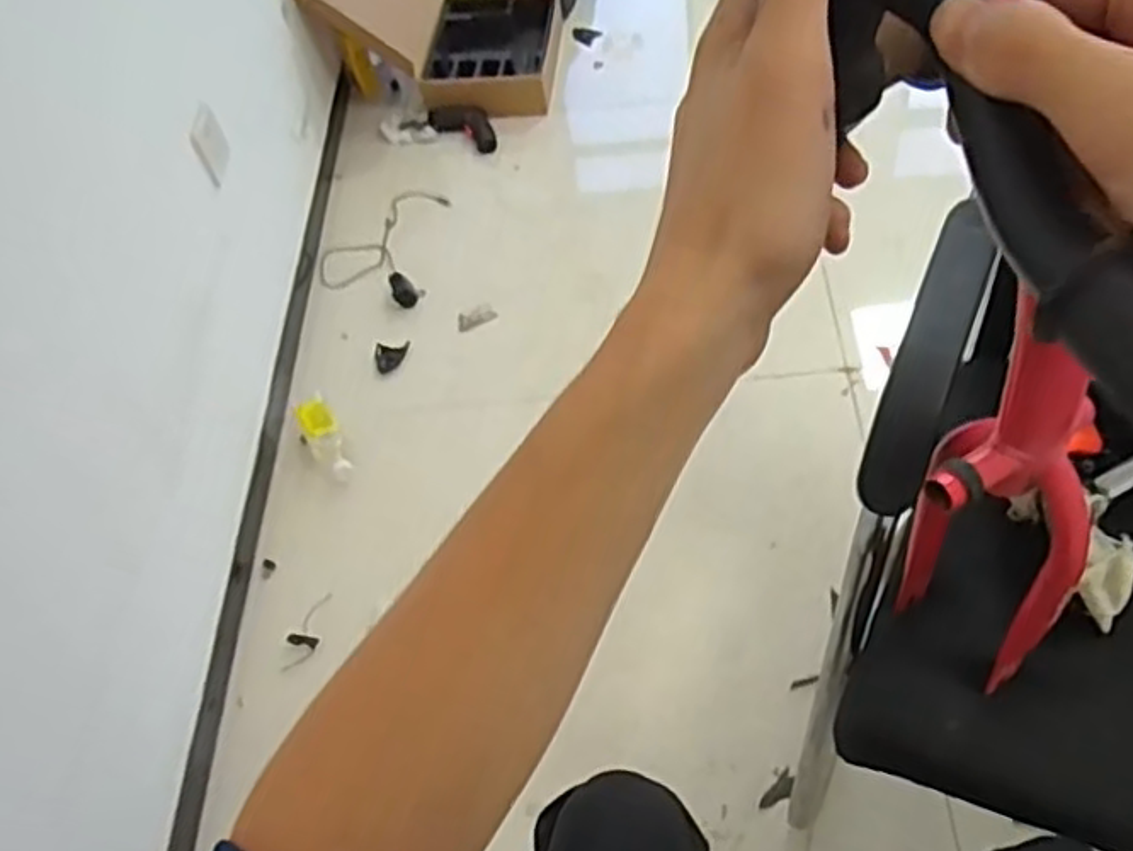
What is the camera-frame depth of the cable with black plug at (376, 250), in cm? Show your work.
Edge pixels: (439, 193), (402, 311)
Actual size across the view ≈ 23.0 cm
Size in pixels = sqrt((439 - 402)^2 + (311 - 193)^2) = 124 px
Focal length ≈ 960 px
Depth = focal length * actual size / size in pixels = 960 * 23.0 / 124 = 178.1 cm
